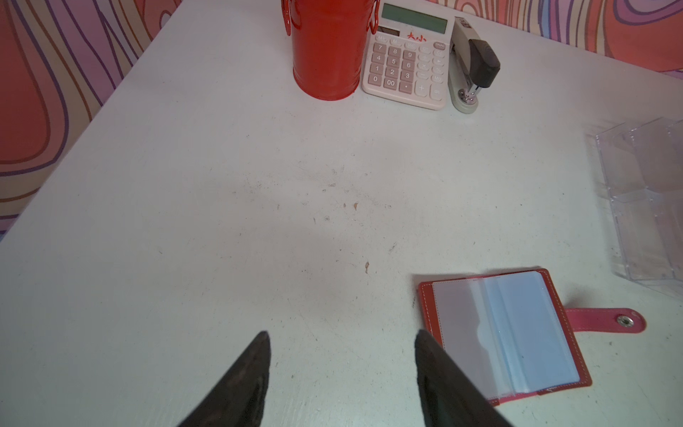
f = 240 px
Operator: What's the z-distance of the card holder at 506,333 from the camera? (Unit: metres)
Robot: It's roughly 0.230 metres from the lens.
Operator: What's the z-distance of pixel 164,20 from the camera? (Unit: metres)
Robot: 0.381 metres.
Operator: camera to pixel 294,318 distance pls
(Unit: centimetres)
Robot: Roughly 21.8 centimetres.
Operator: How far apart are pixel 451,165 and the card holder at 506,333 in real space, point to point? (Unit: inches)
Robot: Roughly 7.1 inches.
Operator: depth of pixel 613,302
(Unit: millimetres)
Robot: Maybe 265 millimetres.
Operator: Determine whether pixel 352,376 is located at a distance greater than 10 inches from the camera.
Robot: No.
